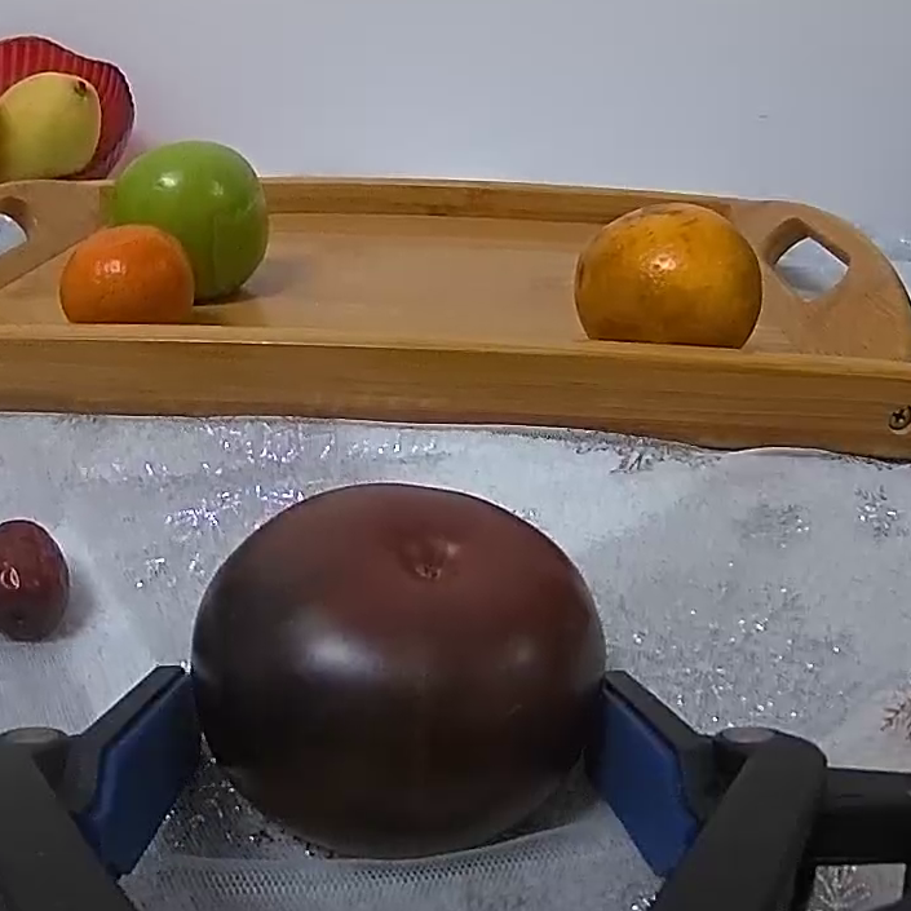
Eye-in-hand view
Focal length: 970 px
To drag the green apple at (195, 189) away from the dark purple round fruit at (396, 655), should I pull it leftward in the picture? Yes.
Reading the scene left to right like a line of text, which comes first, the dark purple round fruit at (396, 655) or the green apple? The green apple.
